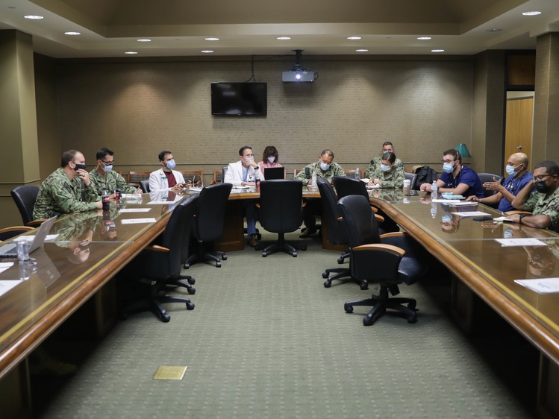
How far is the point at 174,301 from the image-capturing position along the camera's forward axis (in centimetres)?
466

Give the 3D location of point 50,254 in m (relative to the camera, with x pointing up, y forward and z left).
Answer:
(-0.26, 3.41, 1.34)

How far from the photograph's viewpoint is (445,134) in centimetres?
1030

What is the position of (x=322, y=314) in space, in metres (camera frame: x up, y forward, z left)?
(-0.81, 4.62, -0.33)

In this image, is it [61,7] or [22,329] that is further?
[61,7]

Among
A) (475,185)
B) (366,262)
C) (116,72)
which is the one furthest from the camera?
(116,72)

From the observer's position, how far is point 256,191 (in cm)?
698

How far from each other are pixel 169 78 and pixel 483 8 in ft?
16.4

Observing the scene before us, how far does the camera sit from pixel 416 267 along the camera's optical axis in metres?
4.34

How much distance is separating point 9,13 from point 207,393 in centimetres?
520

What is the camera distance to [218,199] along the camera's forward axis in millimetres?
5866

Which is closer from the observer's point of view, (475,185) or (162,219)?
(162,219)

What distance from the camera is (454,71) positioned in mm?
10177

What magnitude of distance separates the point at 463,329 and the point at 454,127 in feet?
22.1

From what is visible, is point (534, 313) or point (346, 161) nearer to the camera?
point (534, 313)

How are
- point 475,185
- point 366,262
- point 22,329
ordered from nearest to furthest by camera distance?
point 22,329, point 366,262, point 475,185

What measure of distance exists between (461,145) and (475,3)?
9.93 feet

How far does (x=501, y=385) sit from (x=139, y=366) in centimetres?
207

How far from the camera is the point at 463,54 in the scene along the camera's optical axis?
10090 mm

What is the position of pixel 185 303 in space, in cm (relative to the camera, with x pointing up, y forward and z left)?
(-75, 474, 76)

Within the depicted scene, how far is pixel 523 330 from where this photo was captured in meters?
2.36

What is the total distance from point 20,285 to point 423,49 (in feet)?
26.7

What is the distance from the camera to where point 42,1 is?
6.06 metres
